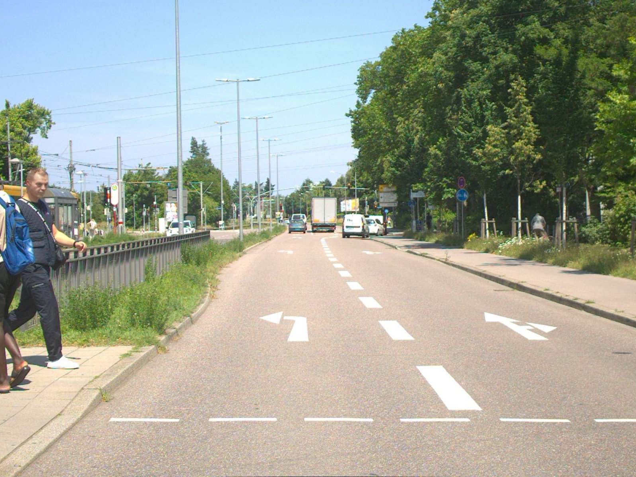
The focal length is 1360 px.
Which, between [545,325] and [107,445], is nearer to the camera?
[107,445]

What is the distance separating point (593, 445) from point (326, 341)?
7454 millimetres

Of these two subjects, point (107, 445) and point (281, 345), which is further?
point (281, 345)

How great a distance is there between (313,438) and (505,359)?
18.2 feet

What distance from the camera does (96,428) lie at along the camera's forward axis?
967 cm

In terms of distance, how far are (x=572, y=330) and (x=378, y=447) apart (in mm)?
9719

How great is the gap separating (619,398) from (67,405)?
4499 mm

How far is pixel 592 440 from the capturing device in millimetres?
9206

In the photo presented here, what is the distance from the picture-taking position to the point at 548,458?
8439mm

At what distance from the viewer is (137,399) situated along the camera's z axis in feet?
36.7

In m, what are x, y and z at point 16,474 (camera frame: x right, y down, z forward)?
(-1.71, 1.33, 7.75)

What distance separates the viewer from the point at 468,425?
9817mm

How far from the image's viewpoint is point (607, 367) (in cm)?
1367

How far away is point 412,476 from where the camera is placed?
7.91 m

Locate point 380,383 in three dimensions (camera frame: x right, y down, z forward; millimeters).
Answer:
(556, 1283, 12116)

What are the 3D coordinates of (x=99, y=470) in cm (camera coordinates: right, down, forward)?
(-129, 136, 804)

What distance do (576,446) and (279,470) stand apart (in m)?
2.16

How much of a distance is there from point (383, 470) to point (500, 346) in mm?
7861

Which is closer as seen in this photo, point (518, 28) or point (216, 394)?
point (216, 394)

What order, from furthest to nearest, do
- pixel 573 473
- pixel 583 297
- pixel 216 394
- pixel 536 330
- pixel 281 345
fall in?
pixel 583 297 > pixel 536 330 > pixel 281 345 > pixel 216 394 > pixel 573 473

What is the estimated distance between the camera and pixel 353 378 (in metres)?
12.5

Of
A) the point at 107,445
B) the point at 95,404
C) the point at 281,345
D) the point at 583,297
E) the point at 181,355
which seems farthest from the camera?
the point at 583,297

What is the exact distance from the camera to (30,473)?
790cm
